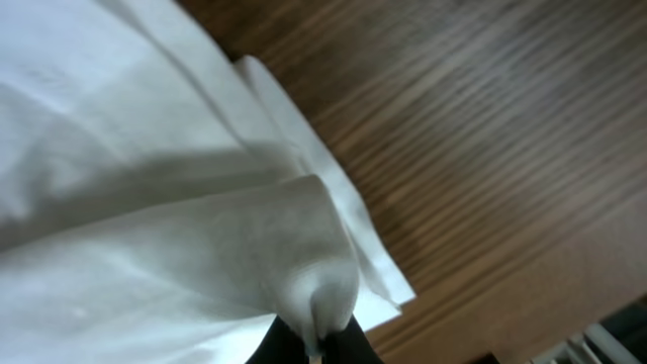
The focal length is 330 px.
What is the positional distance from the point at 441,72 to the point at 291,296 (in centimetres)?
8.3

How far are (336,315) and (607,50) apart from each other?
135 mm

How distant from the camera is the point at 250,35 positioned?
8.6cm

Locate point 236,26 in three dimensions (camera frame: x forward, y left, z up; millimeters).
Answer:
(84, 22, 40)

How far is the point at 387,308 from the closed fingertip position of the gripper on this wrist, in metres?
0.09

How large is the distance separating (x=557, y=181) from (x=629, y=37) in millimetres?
62

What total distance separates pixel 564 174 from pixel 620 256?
111 mm

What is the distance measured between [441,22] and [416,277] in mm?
117

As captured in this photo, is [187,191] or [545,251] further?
[545,251]

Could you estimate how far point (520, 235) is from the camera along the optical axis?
0.17 meters

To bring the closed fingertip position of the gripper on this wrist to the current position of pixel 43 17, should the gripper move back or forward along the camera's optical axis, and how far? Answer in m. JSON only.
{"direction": "back", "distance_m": 0.022}

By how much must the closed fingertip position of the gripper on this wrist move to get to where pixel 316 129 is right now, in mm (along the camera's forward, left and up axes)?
(11, 1, 51)

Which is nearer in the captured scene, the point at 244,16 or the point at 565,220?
the point at 244,16

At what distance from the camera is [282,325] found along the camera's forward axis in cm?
6.8

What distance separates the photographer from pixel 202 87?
0.294 ft

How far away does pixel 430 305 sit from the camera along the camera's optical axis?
18.1 centimetres

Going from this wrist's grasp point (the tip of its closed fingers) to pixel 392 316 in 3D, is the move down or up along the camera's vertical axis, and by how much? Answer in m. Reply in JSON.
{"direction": "down", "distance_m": 0.037}

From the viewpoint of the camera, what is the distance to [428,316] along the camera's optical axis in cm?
18.7

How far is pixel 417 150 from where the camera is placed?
0.12m

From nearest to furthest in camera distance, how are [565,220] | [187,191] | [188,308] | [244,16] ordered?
[244,16]
[187,191]
[188,308]
[565,220]

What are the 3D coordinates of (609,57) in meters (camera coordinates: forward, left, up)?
(0.120, -0.106, 0.046)

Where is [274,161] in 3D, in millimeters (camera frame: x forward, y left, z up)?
(107, 15, 6)

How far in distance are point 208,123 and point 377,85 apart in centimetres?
5.3

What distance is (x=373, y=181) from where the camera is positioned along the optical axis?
0.404 ft

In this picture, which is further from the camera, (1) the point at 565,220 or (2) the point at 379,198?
(1) the point at 565,220

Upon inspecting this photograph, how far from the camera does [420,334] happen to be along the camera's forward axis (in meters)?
0.20

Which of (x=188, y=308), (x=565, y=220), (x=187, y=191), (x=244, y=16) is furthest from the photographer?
(x=565, y=220)
